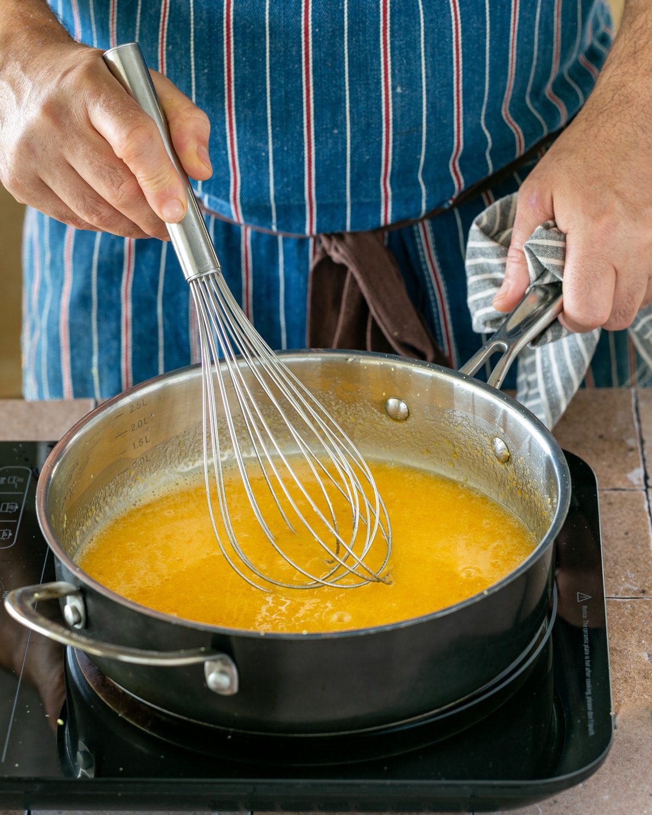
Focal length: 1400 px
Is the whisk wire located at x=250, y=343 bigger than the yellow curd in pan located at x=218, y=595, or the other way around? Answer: the yellow curd in pan
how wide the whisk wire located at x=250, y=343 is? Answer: 6.8 cm
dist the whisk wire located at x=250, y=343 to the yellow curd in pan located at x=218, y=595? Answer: 12.8 cm
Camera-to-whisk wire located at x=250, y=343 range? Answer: 70.9 cm
